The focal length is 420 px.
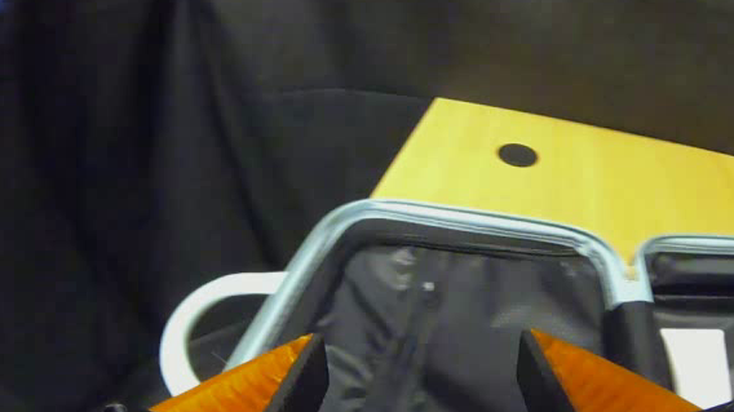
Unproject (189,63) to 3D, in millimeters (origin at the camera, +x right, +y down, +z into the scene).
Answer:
(-285, -239, 569)

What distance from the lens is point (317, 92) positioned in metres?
0.614

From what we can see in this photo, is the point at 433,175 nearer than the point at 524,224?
No

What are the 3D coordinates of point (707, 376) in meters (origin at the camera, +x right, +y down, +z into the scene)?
(0.246, 0.160, 0.208)

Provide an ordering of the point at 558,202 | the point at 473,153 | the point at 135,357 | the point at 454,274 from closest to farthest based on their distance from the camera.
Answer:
the point at 454,274, the point at 558,202, the point at 473,153, the point at 135,357

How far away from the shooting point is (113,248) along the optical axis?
607mm

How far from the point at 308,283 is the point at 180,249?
557 millimetres

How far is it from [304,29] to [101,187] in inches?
16.33

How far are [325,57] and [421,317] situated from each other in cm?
46.5

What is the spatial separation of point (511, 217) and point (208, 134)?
53.2cm

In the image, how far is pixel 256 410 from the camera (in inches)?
3.81

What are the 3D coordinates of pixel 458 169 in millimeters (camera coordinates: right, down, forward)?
(104, -47, 465)

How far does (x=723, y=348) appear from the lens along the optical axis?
22.3 centimetres

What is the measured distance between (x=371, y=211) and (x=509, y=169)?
0.231m

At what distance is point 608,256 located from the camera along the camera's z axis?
25.8 centimetres

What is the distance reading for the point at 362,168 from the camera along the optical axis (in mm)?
698

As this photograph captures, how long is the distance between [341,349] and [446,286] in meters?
0.089

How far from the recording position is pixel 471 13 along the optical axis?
47.4 centimetres

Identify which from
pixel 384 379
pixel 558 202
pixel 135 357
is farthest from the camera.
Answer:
pixel 135 357

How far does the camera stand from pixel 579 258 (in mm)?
277

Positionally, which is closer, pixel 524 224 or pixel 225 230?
pixel 524 224

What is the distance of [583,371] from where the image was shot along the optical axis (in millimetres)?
104

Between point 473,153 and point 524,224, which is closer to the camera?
point 524,224
